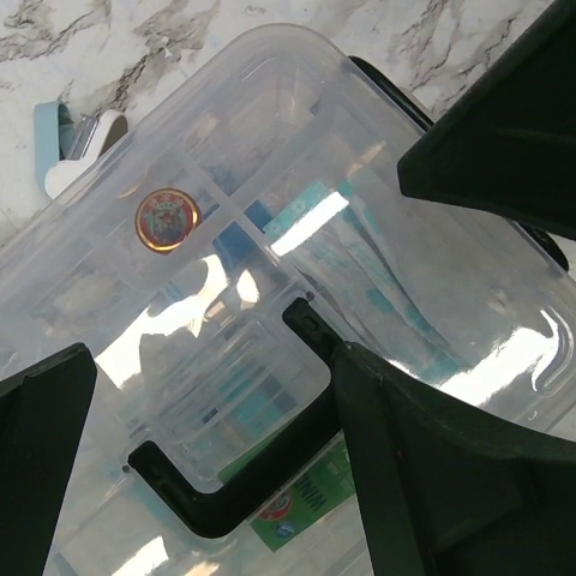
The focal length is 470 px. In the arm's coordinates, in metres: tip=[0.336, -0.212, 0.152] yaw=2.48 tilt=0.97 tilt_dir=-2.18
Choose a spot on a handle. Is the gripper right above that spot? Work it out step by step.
Handle: at (214, 515)
Where the gripper would land: (216, 352)
Offset right in the picture ~ -0.001 m
Offset up in the picture ~ -0.053 m
Picture right, in the arm's axes = (cos(yaw), sin(yaw)) = (cos(2.48), sin(2.48)) = (-0.789, 0.614)
Picture up, in the arm's axes = (-sin(yaw), cos(yaw)) = (-0.614, -0.789)
Move = offset right * picture right + offset up * picture up = -0.001 * (-0.789, 0.614) + (-0.053) * (-0.614, -0.789) = (0.033, 0.041) m
New position = tip + move = (0.336, -0.212) + (0.033, 0.041) = (0.369, -0.171) m
Length of the move = sqrt(0.033**2 + 0.041**2) = 0.053 m
Lined up (within 0.02 m)? 0.053 >= 0.02, so no
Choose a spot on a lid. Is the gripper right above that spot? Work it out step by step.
Lid: at (249, 198)
Where the gripper would land: (216, 352)
Offset right in the picture ~ 0.012 m
Offset up in the picture ~ 0.053 m
Picture right, in the arm's axes = (cos(yaw), sin(yaw)) = (cos(2.48), sin(2.48)) = (-0.789, 0.614)
Picture up, in the arm's axes = (-sin(yaw), cos(yaw)) = (-0.614, -0.789)
Move = offset right * picture right + offset up * picture up = 0.012 * (-0.789, 0.614) + 0.053 * (-0.614, -0.789) = (-0.042, -0.034) m
New position = tip + move = (0.336, -0.212) + (-0.042, -0.034) = (0.294, -0.246) m
Length of the move = sqrt((-0.042)**2 + (-0.034)**2) = 0.054 m
Lined up (within 0.02 m)? 0.054 >= 0.02, so no
